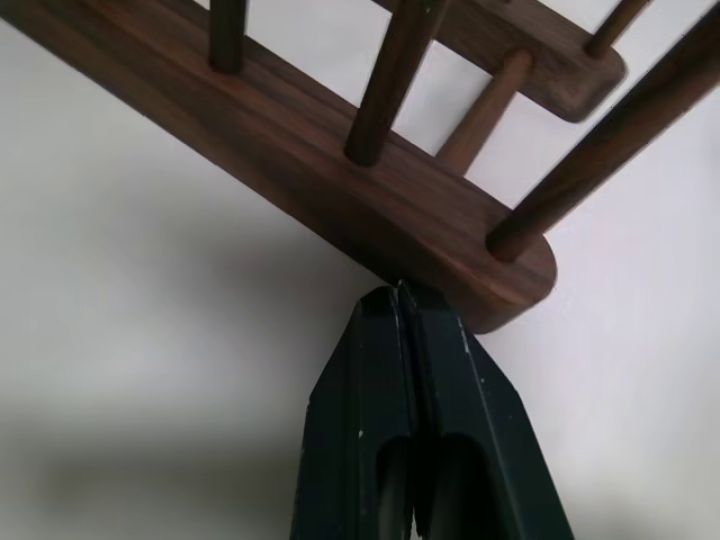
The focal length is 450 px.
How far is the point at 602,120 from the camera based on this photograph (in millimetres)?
67

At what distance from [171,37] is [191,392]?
8.2 centimetres

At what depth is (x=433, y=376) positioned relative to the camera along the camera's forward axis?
6.3cm

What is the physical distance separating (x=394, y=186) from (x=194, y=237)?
0.162 feet

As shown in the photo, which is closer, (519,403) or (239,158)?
(519,403)

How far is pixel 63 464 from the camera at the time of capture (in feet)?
0.265

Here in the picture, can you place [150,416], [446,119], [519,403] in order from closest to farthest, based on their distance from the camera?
[519,403] → [150,416] → [446,119]

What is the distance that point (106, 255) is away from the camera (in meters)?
0.100

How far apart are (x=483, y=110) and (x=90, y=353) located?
5.10 inches

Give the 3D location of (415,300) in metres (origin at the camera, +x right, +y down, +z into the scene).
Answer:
(0.011, 0.006, 0.079)

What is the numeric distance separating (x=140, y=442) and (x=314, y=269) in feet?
0.172

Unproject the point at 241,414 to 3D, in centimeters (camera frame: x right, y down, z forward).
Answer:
(-2.3, 3.0, 9.2)

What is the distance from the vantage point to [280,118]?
0.100 m

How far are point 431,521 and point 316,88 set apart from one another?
0.304 feet

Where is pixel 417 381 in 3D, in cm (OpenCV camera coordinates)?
(0.9, 1.6, 6.5)

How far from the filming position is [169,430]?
0.088 m

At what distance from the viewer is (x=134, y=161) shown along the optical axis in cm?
11.2

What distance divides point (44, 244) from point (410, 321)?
0.083m

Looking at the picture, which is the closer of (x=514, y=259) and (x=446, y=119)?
(x=514, y=259)

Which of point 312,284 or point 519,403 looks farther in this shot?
point 312,284

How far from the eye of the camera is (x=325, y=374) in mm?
68

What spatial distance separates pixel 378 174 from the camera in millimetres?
97

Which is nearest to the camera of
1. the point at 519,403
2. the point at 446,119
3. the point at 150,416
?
the point at 519,403
